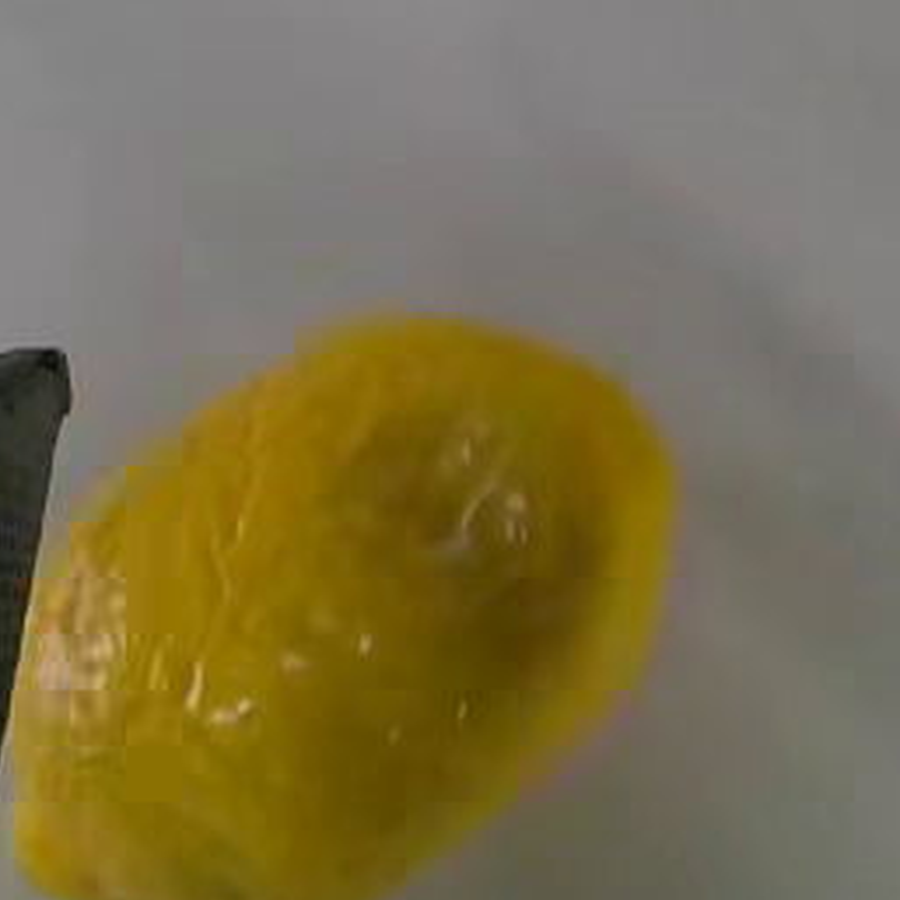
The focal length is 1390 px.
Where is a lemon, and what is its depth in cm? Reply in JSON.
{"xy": [341, 628], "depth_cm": 12.6}
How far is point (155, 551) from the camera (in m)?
0.131
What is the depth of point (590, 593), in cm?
13.5
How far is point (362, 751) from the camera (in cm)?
12.4
